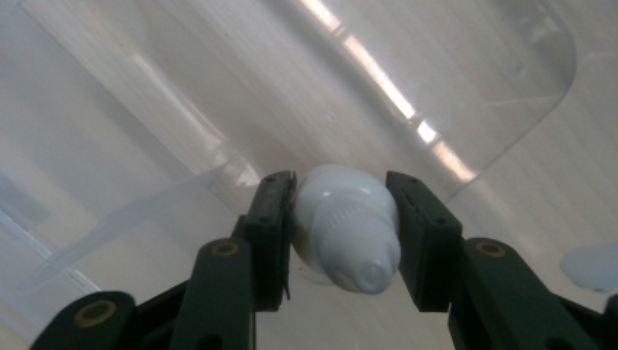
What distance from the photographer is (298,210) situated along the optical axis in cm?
8.9

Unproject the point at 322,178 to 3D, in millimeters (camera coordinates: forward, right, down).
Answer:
(91, 4, 1)

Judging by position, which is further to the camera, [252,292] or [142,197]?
[142,197]

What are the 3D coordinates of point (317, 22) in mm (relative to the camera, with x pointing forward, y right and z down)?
(148, 4, -71)

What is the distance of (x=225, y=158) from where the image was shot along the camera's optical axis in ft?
0.53

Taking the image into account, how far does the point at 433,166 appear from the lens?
0.16m

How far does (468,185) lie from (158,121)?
0.531 feet

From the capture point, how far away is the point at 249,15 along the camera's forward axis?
148mm

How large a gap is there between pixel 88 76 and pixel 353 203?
0.494 ft

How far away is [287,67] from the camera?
0.15 metres

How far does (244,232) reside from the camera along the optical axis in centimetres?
7.5

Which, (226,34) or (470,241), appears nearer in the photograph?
(470,241)

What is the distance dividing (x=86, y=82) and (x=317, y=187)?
138 mm

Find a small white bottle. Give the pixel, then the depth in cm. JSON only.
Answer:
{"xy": [347, 225], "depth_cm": 7.5}

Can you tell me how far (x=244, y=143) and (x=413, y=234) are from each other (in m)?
0.10

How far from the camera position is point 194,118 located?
0.16 m

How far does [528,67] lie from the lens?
5.97 inches

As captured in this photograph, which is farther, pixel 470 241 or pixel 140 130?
pixel 140 130
